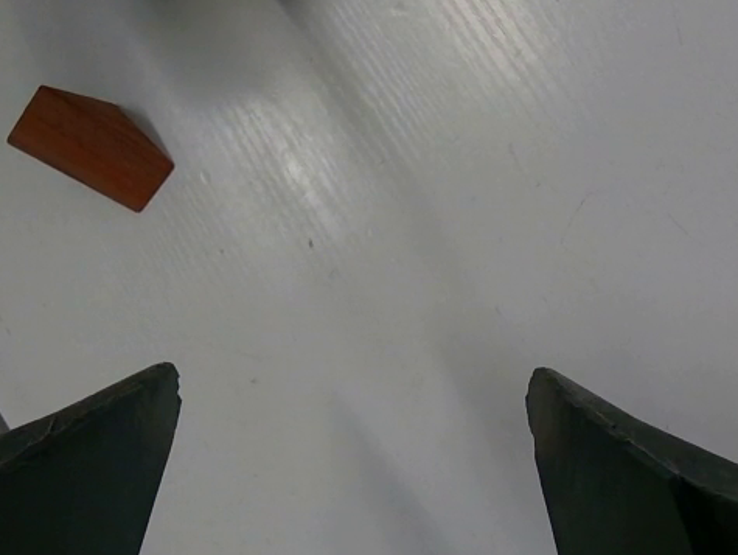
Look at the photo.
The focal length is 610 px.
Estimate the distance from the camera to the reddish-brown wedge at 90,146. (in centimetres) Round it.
25cm
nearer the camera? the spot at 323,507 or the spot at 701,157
The spot at 701,157
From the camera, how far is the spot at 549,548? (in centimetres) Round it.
24cm
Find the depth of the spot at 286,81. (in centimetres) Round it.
25cm
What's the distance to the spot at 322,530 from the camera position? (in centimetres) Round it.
27cm
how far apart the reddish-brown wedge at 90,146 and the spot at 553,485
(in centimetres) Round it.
22cm
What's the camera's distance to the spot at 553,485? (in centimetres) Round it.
13cm
